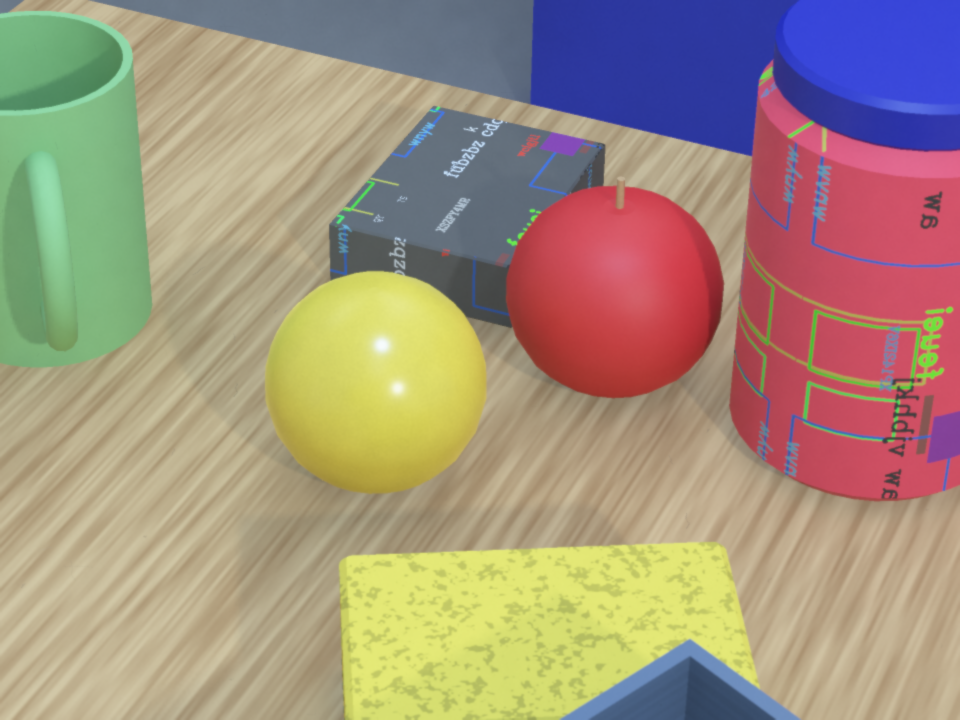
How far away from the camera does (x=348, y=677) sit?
61.3cm

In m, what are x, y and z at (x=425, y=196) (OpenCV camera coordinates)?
(-0.019, -0.056, 0.828)

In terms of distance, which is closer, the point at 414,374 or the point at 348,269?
the point at 414,374

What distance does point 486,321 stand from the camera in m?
0.810

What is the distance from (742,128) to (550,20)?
0.231 meters

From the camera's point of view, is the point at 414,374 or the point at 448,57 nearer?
the point at 414,374

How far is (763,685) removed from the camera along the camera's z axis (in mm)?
670

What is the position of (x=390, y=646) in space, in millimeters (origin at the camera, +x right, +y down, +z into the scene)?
(-23, 74, 622)

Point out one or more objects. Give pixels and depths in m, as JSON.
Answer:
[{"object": "mug", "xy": [69, 192], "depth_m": 0.752}, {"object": "ball", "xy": [375, 382], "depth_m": 0.693}]

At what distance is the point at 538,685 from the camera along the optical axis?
611 mm

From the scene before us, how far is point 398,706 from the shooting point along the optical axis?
1.982 ft

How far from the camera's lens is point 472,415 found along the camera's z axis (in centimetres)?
71.3

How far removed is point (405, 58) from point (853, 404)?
2065mm

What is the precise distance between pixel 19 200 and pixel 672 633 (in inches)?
10.15

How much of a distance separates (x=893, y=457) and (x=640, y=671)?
181mm

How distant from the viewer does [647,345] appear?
0.741 metres

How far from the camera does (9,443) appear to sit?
0.754m

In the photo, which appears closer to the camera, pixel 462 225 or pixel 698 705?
pixel 698 705
